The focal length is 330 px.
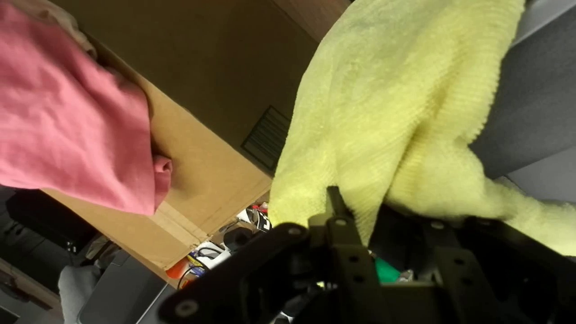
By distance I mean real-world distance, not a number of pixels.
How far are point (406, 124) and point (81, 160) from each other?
0.289m

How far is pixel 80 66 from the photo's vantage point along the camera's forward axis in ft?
0.829

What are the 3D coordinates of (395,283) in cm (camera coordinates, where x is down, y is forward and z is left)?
(3.5, 9.6, -3.1)

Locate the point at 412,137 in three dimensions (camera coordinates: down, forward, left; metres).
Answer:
(-0.010, 0.128, -0.048)

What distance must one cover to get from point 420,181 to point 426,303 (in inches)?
2.00

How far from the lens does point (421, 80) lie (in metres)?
0.120

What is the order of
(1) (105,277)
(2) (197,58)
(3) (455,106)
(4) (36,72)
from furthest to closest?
(1) (105,277) > (2) (197,58) > (4) (36,72) > (3) (455,106)

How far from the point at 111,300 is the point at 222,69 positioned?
4.961 feet

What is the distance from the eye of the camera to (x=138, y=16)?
0.305 meters

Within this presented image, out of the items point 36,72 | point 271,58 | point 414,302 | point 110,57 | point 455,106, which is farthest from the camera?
point 271,58

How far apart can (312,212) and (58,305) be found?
2933mm

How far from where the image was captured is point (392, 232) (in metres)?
0.129

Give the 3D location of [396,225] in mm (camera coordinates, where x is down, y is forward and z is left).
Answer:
(24, 128, -42)

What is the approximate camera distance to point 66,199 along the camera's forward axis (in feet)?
1.631

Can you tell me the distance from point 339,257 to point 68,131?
27.8cm

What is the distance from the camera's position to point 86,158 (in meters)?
0.297

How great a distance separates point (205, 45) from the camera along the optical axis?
13.39 inches

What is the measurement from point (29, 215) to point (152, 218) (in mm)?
2111

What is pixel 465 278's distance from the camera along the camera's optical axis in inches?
3.52

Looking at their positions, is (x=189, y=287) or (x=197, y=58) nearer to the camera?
(x=189, y=287)

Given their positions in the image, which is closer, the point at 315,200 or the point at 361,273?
the point at 361,273

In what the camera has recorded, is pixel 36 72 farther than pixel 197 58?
No

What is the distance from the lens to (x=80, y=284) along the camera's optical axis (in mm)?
1541
